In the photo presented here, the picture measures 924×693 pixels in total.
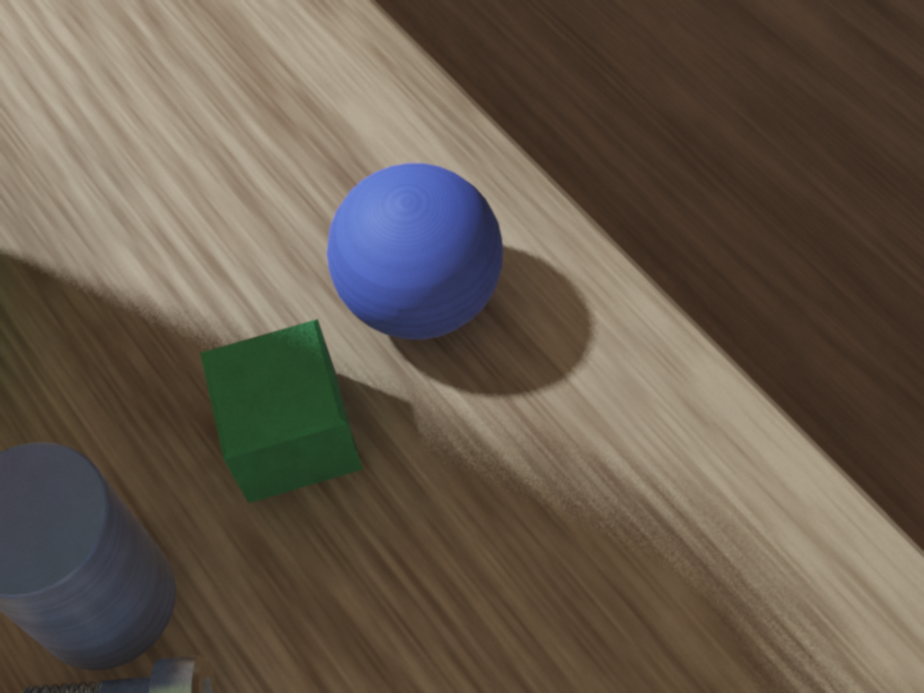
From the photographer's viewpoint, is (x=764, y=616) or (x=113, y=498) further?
(x=764, y=616)

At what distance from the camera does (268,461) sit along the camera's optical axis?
293 millimetres

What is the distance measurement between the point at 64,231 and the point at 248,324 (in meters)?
0.057

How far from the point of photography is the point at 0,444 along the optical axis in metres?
0.320

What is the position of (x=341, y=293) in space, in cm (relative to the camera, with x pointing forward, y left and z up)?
(30.7, 2.7, 1.2)

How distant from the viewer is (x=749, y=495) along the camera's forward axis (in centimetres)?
30.1

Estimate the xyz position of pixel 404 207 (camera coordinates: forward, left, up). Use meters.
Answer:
(0.295, 0.012, 0.030)

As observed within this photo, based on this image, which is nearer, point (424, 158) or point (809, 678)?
point (809, 678)

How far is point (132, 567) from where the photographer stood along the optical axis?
27.1cm

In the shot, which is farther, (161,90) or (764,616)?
(161,90)

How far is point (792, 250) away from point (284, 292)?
1.723 ft

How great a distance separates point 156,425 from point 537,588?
0.096 metres

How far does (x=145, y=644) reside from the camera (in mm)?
291

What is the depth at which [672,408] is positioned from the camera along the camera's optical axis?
31.2cm

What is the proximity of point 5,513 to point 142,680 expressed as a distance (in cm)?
4.6

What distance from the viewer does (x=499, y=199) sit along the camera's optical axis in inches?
13.48

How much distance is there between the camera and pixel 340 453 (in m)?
0.299
